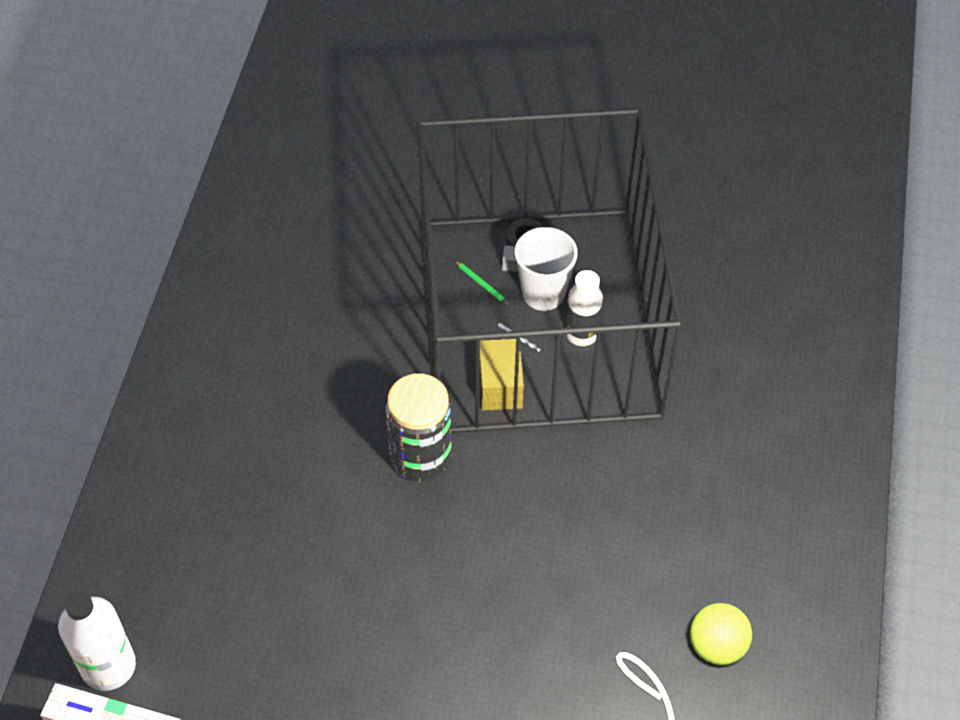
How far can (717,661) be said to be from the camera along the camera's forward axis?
72.48 inches

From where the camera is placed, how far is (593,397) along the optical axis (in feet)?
6.83

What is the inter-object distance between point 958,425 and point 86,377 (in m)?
1.58

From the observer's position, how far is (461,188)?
228.0 centimetres

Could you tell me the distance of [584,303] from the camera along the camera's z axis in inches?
80.85

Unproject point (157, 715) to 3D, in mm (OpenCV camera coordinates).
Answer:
(-356, 393, 1739)

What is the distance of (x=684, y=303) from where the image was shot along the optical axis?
2168 millimetres

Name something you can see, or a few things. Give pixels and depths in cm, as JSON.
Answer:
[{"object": "pencil", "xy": [483, 284], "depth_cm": 217.6}, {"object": "jar", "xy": [419, 427], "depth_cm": 190.0}]

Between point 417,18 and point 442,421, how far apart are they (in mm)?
827

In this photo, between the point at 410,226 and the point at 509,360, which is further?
the point at 410,226

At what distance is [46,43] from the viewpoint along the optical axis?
3.35 metres

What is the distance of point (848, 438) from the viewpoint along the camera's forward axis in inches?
80.68

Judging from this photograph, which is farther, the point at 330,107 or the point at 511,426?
the point at 330,107

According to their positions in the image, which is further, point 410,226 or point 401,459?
point 410,226

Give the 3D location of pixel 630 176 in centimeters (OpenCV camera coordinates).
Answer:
(20.9, -25.4, 218.3)

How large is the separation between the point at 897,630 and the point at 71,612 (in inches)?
57.42

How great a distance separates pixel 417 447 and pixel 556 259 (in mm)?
377

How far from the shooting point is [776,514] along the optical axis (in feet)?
6.52
